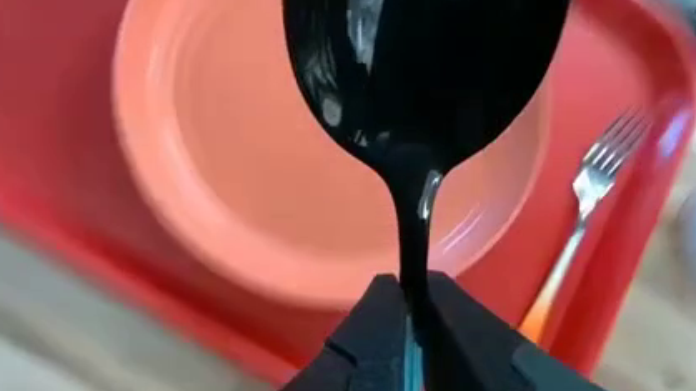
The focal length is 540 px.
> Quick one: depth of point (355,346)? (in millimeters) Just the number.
73
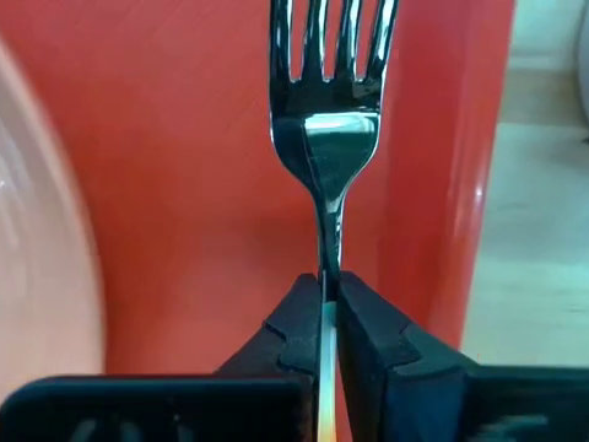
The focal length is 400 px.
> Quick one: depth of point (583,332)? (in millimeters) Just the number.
136
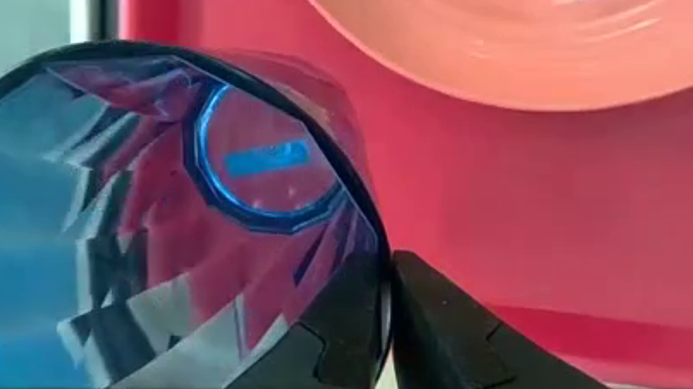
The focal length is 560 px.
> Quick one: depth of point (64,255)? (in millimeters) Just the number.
129
